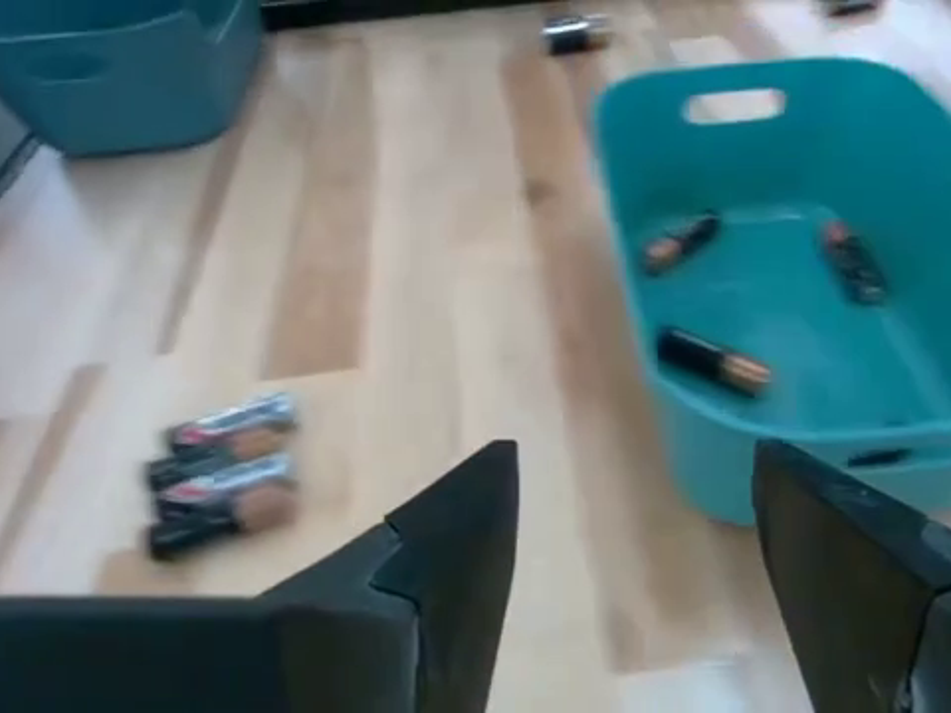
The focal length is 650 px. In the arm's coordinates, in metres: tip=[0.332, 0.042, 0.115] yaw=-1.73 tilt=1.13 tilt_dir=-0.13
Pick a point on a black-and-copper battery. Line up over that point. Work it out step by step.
Black-and-copper battery: at (854, 266)
Going straight down, the gripper lands at: (631, 693)
Offset right in the image ≈ 0.116 m
Offset up in the image ≈ 0.179 m
Image right, in the arm's axes = (cos(yaw), sin(yaw)) = (cos(-1.73), sin(-1.73)) = (-0.159, -0.987)
Image up, in the arm's axes = (-sin(yaw), cos(yaw)) = (0.987, -0.159)
Move = offset right * image right + offset up * image up = 0.116 * (-0.159, -0.987) + 0.179 * (0.987, -0.159) = (0.158, -0.143) m
Goal = tip + move = (0.332, 0.042) + (0.158, -0.143) = (0.490, -0.101) m
Distance to move = sqrt(0.158^2 + (-0.143)^2) = 0.213 m
Lined up to begin with (within 0.02 m)? 0.213 >= 0.02, so no
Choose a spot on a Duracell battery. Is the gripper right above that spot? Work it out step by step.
Duracell battery: at (688, 238)
Going straight down, the gripper lands at: (631, 693)
Offset right in the image ≈ 0.040 m
Offset up in the image ≈ 0.202 m
Image right, in the arm's axes = (cos(yaw), sin(yaw)) = (cos(-1.73), sin(-1.73)) = (-0.159, -0.987)
Image up, in the arm's axes = (-sin(yaw), cos(yaw)) = (0.987, -0.159)
Move = offset right * image right + offset up * image up = 0.040 * (-0.159, -0.987) + 0.202 * (0.987, -0.159) = (0.193, -0.072) m
Goal = tip + move = (0.332, 0.042) + (0.193, -0.072) = (0.525, -0.030) m
Distance to move = sqrt(0.193^2 + (-0.072)^2) = 0.206 m
Lined up (within 0.02 m)? 0.206 >= 0.02, so no
